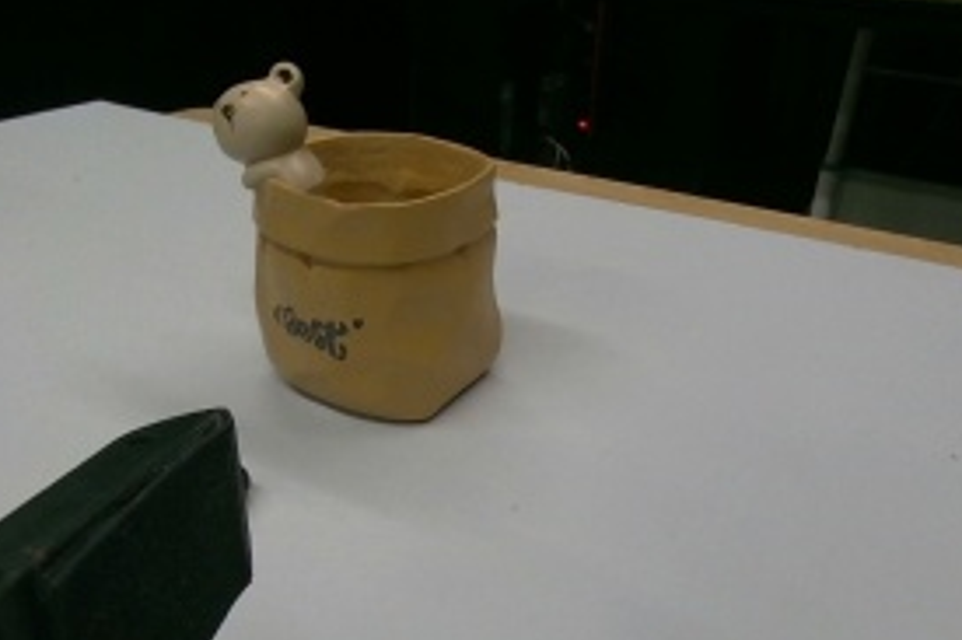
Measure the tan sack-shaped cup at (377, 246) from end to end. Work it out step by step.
Physical size ≈ 10.1 cm
Edges: (377, 134), (377, 417)
Size in pixels = 417 - 134 = 283 px
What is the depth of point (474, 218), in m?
0.232
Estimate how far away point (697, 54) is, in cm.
156.5
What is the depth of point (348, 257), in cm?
22.0
